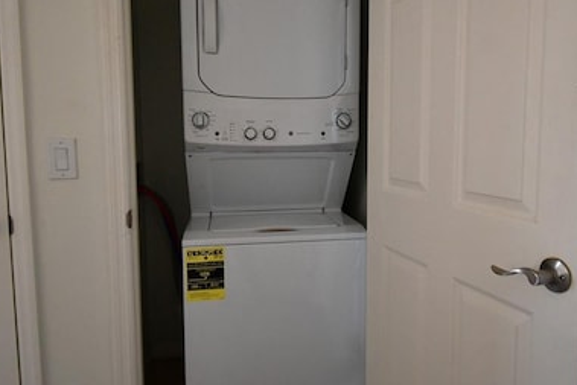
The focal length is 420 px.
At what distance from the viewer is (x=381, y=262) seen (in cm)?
134

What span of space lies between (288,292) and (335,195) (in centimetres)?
51

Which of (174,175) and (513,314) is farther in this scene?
(174,175)

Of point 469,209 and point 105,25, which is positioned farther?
point 105,25

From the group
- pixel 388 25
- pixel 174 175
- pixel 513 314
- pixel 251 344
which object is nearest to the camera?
pixel 513 314

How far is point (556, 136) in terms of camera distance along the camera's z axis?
72 centimetres

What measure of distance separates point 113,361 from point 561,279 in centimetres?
133

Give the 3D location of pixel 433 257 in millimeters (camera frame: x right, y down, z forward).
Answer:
(378, 168, 1069)

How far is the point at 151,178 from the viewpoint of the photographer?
7.48ft

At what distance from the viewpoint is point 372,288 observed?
4.59 feet

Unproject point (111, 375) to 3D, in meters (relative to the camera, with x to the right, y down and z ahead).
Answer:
(-0.57, 0.59, 1.44)

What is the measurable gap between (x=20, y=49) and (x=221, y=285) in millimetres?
972

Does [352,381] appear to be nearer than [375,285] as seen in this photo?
No

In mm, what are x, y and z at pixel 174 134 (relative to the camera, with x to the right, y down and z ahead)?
(-603, -314, 2278)

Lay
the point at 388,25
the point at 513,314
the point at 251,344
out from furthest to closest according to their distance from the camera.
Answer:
1. the point at 251,344
2. the point at 388,25
3. the point at 513,314

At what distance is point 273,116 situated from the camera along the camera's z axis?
164 centimetres

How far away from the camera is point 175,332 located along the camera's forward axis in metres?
2.40

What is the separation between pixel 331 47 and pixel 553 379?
1.32 m

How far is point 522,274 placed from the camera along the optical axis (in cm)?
79

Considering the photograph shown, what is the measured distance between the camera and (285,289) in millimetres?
1580

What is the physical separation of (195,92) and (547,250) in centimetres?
130

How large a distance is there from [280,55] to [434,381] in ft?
4.03

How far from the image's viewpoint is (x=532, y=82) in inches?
29.8
